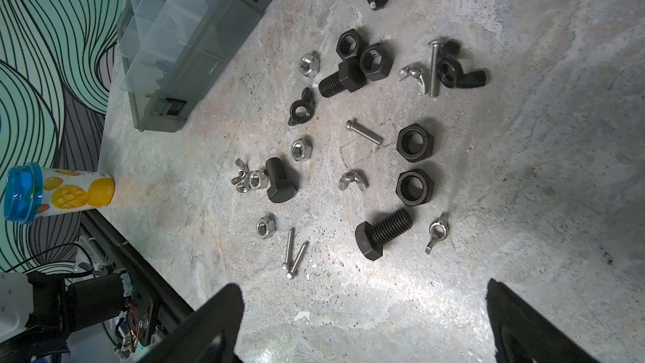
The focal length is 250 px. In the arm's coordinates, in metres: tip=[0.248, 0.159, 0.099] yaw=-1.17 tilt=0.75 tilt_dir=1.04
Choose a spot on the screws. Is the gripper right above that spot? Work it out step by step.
Screws: at (384, 234)
Spot straight below the gripper: (423, 247)
Gap right in the picture ~ -0.023 m
Gap up in the picture ~ 0.009 m
Picture right, in the arm's axes = (cos(yaw), sin(yaw)) = (cos(-1.17), sin(-1.17)) = (0.390, -0.921)
Picture up, in the arm's axes = (-sin(yaw), cos(yaw)) = (0.921, 0.390)
Move = gap right * picture right + gap up * picture up = -0.023 * (0.390, -0.921) + 0.009 * (0.921, 0.390) = (-0.001, 0.025) m
New position = tip + move = (0.248, 0.159) + (-0.001, 0.025) = (0.247, 0.184) m
Length of the move = sqrt((-0.001)**2 + 0.025**2) = 0.025 m
Lined up (within 0.02 m)? 0.025 >= 0.02, so no
